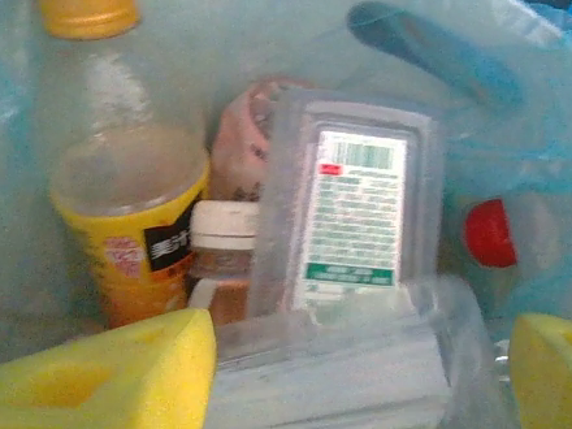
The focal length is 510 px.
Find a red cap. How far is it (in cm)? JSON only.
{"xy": [488, 241], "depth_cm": 21.0}
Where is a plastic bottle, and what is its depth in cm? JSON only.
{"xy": [117, 121], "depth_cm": 20.2}
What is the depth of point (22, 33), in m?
0.16
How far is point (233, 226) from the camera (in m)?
0.19
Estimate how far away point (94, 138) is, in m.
0.20
